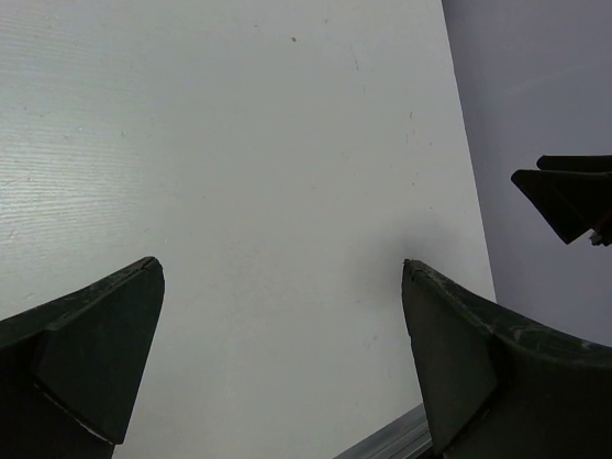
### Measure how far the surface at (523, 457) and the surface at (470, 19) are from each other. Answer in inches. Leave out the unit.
35.1

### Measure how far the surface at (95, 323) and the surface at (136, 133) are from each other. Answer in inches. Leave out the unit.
12.1

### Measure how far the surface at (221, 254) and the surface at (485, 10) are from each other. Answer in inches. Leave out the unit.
27.5

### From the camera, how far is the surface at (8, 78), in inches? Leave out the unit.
12.2

